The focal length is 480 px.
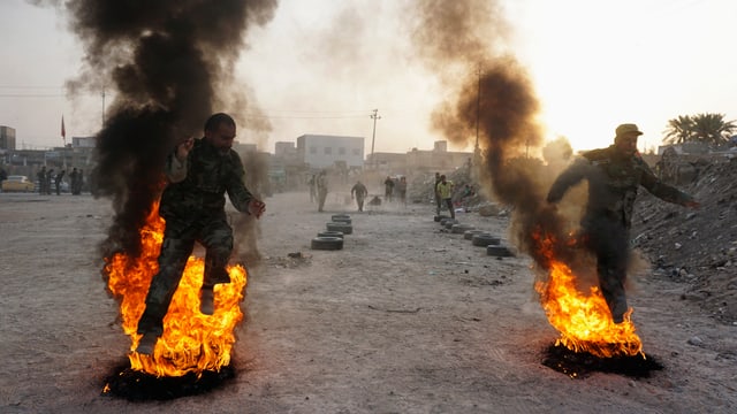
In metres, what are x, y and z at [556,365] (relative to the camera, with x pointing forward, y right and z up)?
(4.40, 1.73, -1.45)

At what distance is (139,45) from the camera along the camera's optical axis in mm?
4734

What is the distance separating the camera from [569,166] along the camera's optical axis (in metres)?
4.87

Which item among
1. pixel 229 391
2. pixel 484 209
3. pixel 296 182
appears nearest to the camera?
pixel 229 391

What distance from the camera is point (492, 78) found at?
24.1 feet

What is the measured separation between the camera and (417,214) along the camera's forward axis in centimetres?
2475

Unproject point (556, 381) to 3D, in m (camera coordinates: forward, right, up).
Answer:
(4.07, 1.60, -1.48)

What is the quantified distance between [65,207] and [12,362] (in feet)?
76.8

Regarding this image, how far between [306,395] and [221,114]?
2371mm

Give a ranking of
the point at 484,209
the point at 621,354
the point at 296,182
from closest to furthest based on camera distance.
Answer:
the point at 621,354 < the point at 484,209 < the point at 296,182

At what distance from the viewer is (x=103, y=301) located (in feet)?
21.4

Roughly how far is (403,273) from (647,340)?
15.2 ft

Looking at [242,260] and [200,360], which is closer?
[200,360]

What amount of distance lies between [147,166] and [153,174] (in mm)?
114

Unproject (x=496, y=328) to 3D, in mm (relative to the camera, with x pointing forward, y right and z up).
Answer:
(5680, 1518, -1436)

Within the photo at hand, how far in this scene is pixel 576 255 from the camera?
480cm

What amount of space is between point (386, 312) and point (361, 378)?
2286 mm

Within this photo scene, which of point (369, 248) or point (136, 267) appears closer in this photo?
point (136, 267)

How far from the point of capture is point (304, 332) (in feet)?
17.6

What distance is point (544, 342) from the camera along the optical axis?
5133 mm

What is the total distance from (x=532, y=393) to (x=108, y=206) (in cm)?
448

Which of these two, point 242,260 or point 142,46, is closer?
point 142,46

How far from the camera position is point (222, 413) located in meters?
3.38
